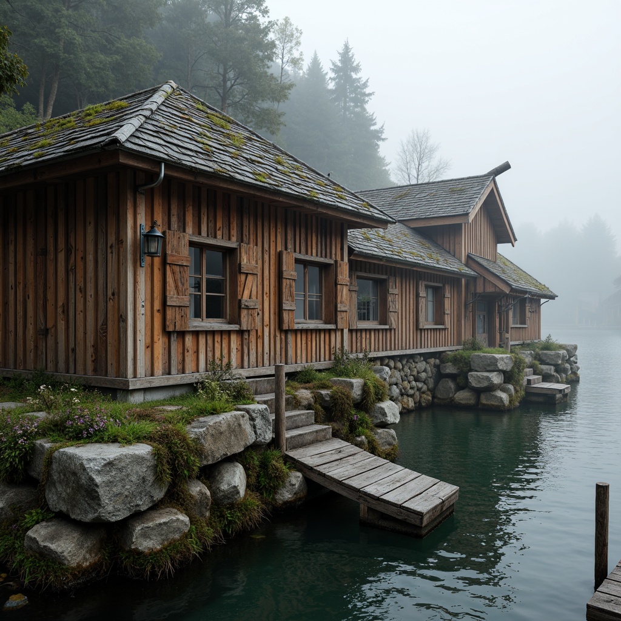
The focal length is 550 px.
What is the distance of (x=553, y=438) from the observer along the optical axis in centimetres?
1223

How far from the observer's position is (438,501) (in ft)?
22.2

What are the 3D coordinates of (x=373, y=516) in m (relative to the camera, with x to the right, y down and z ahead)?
(0.78, 2.56, 6.84)

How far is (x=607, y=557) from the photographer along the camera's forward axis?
5.12 meters

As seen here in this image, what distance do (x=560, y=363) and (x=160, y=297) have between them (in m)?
18.5

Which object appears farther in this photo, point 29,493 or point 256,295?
point 256,295

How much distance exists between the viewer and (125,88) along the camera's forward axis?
85.9ft

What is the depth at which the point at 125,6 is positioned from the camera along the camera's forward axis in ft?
91.4

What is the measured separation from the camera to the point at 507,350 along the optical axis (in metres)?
18.9

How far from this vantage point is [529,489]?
8477 millimetres

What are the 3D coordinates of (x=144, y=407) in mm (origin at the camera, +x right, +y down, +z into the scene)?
(-2034, 1194, 6750)

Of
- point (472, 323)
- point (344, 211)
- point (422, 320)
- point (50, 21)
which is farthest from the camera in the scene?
point (50, 21)

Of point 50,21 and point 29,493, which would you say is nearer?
point 29,493

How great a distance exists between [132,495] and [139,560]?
24.2 inches

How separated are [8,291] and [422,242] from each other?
1300cm

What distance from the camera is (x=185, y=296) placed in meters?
7.58

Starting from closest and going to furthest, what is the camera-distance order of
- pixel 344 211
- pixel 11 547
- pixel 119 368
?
pixel 11 547
pixel 119 368
pixel 344 211

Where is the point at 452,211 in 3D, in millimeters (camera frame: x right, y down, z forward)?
(4888, -3422, 19000)

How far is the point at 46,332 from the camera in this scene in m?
8.01

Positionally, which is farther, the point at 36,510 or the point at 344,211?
the point at 344,211

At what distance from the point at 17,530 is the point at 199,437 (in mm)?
1894

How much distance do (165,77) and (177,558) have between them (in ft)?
95.9

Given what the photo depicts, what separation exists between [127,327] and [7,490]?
2233 mm
